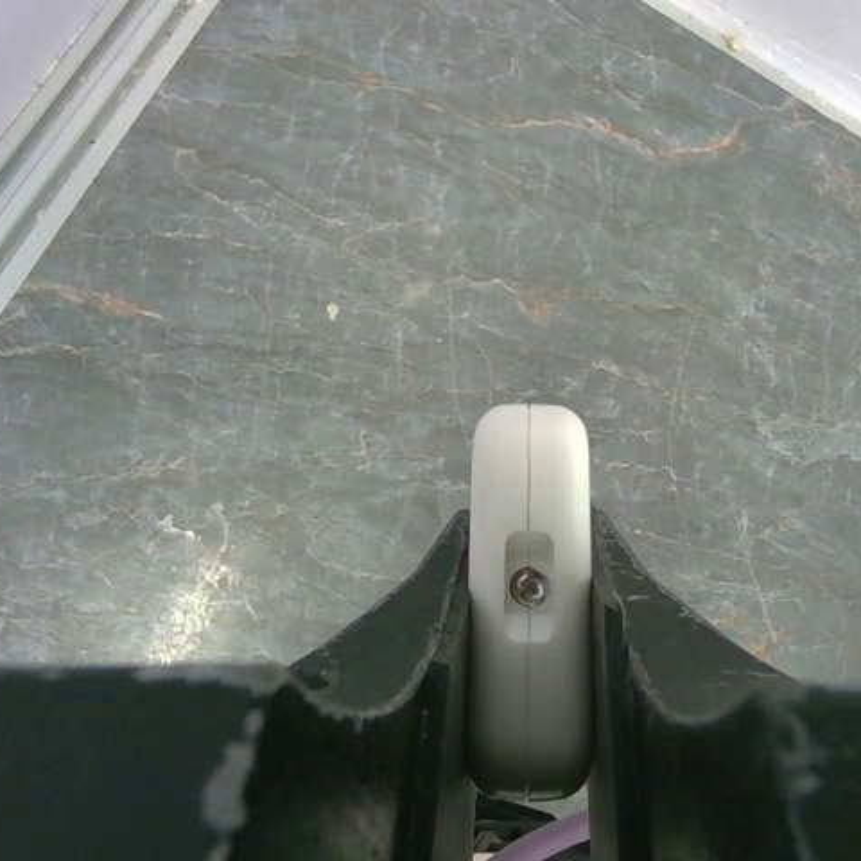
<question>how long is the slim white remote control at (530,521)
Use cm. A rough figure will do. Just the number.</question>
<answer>5</answer>
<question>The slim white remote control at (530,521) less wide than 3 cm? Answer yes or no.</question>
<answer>yes</answer>
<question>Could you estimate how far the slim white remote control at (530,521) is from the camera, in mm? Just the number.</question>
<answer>109</answer>
